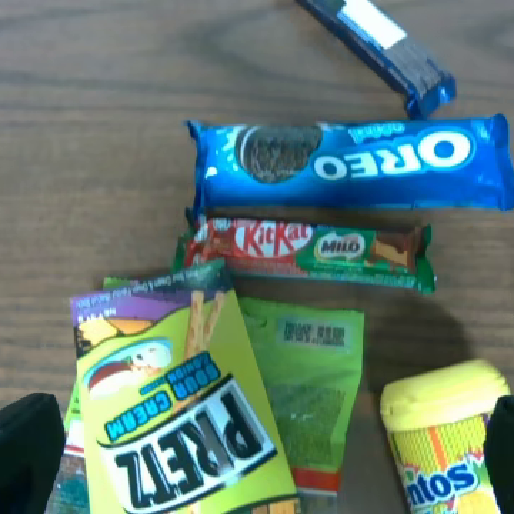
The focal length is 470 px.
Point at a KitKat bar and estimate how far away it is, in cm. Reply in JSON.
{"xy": [269, 249], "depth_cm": 24.4}
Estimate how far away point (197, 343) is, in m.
0.215
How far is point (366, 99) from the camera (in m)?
0.302
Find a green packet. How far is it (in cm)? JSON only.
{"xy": [306, 340], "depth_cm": 24.5}
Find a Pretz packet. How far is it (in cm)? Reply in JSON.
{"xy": [186, 456], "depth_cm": 18.9}
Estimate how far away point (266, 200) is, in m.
0.255
